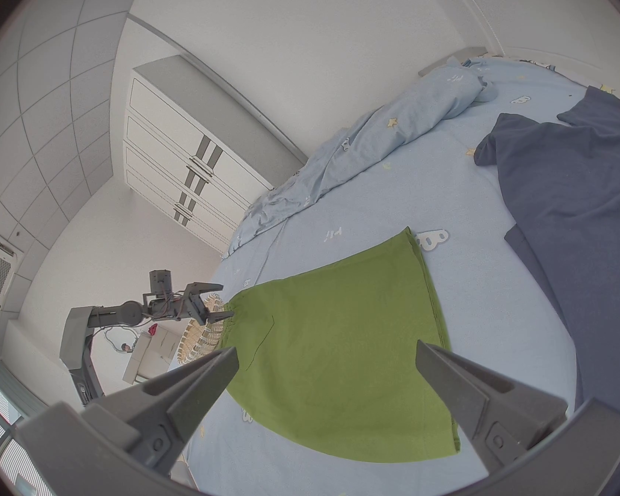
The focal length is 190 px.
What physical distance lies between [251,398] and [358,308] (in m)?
0.218

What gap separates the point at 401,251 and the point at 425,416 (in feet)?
0.670

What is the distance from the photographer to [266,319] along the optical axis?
15.23 inches

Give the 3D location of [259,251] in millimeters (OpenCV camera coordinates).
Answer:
(-209, 13, 791)

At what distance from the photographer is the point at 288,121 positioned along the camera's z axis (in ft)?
4.798

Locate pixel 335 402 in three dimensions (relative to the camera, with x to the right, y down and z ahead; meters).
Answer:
(0.027, 0.171, 0.175)

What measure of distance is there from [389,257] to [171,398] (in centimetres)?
27.9

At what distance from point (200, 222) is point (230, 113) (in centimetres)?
127.9

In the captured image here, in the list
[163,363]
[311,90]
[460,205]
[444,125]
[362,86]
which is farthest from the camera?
[163,363]

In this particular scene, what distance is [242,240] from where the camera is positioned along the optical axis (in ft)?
3.595

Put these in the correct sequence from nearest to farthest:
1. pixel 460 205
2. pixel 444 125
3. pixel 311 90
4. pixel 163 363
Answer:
1. pixel 460 205
2. pixel 444 125
3. pixel 311 90
4. pixel 163 363

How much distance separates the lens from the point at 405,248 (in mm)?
255

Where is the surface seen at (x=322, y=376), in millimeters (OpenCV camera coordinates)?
(14, 160, 211)

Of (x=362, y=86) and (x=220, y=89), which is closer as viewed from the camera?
(x=362, y=86)

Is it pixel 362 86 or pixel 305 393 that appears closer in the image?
pixel 305 393

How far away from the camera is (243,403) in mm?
249

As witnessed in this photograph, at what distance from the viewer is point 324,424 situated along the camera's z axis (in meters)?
0.161

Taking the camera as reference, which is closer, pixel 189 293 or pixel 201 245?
pixel 189 293

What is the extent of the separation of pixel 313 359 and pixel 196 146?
64.94 inches

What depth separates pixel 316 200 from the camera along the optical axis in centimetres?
64.7

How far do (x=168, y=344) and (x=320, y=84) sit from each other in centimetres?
391.4

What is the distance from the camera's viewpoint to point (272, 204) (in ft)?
2.892

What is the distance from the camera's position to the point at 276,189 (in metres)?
1.126
